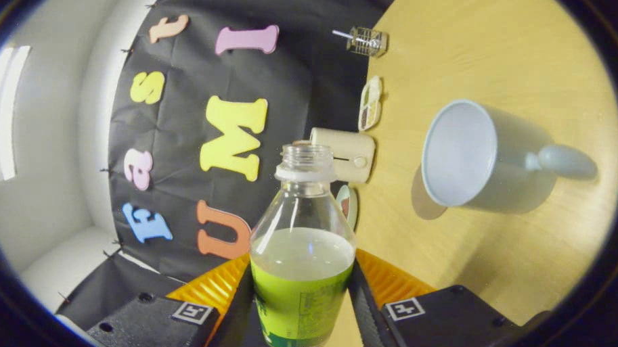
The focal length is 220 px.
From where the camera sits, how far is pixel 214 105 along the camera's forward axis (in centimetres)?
68.8

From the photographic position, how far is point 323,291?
10.0cm

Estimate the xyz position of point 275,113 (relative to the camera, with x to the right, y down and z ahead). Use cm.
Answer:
(-11.0, -23.1, 70.0)

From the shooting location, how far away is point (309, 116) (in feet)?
2.303

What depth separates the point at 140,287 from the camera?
81.3 centimetres

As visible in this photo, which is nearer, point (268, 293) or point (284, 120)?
point (268, 293)

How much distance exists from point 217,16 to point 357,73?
63.3 centimetres

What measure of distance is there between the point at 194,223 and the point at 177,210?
0.099 m

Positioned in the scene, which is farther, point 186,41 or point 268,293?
point 186,41

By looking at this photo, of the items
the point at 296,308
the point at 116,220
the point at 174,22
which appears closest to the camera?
the point at 296,308

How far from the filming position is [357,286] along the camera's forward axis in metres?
0.102

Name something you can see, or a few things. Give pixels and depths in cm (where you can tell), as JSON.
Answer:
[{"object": "green juice", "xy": [300, 282], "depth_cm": 9.6}, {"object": "small tray", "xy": [370, 103]}, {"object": "little wire holder", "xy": [367, 40]}, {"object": "bottle", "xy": [302, 251], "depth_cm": 10.0}, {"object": "white cup", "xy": [484, 157]}, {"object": "knob", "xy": [362, 162], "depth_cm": 45.7}]

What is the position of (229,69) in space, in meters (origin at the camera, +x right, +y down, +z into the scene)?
(-0.280, -0.424, 0.656)

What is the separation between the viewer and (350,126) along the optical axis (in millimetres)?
716

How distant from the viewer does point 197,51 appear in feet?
2.058

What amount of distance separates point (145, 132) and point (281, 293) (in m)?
0.935

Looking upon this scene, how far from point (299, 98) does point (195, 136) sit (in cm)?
41.2

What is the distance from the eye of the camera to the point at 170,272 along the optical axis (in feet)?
2.727
